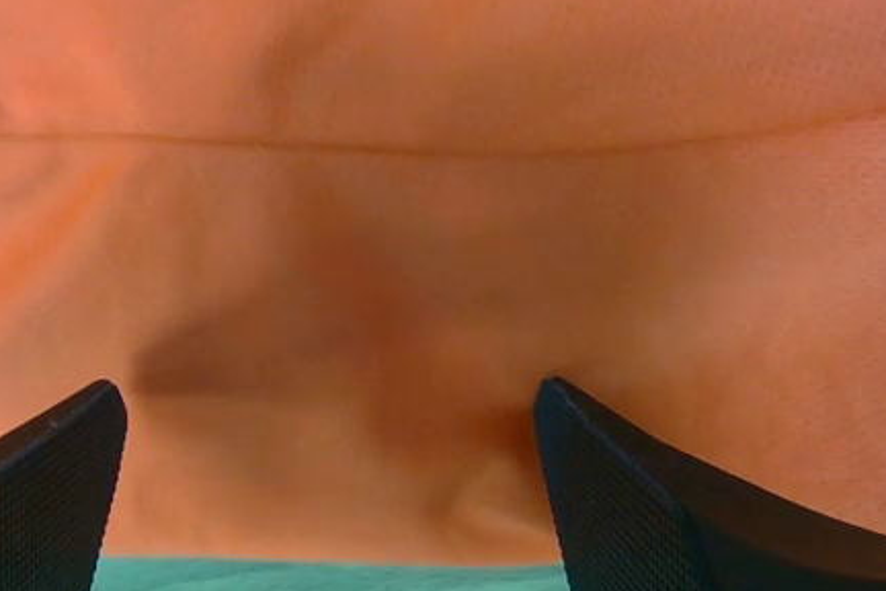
If the end effector travels 0.5 in straight along where it's pointed, does it stop short of the orange cloth located at <323, 122>? (Y/N)
Y
